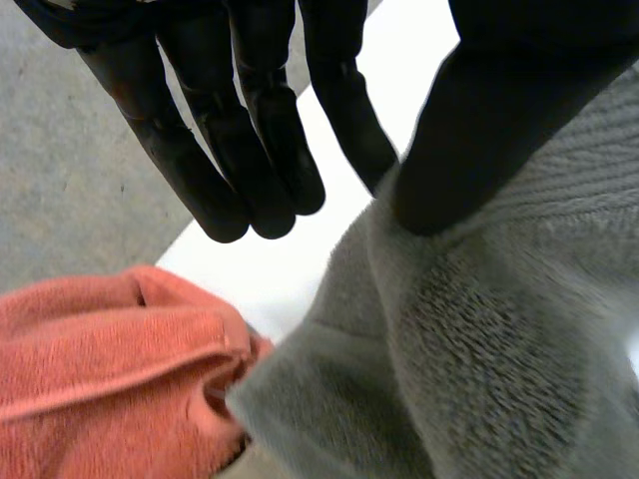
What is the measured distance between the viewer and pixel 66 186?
492 millimetres

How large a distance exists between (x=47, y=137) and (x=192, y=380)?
42.3cm

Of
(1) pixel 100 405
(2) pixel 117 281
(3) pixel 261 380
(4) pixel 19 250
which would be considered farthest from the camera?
(4) pixel 19 250

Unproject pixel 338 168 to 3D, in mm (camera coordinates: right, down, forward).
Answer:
(22, -88, 461)

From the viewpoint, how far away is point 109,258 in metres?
0.540

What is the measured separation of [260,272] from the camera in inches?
16.97

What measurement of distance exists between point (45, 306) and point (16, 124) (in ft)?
1.041

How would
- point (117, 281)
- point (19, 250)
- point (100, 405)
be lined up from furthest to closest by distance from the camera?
point (19, 250) → point (117, 281) → point (100, 405)

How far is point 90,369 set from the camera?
199 millimetres

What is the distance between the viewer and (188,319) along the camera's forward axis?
0.231m

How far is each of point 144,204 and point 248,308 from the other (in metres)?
0.249

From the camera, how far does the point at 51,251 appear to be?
502 mm

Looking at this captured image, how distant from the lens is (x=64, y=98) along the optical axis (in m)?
0.468

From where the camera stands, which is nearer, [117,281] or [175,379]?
[175,379]

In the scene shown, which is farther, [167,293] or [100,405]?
[167,293]

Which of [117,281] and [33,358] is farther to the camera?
[117,281]

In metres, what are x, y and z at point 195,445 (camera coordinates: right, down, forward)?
(-0.053, 0.086, 0.164)

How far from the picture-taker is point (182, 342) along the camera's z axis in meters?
0.215

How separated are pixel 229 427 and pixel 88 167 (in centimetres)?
45.9

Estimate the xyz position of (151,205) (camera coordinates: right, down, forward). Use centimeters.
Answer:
(-23.9, -5.3, 55.1)

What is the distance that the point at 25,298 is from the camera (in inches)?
10.04

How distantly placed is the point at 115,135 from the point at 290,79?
270 millimetres

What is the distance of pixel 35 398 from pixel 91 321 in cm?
5.4
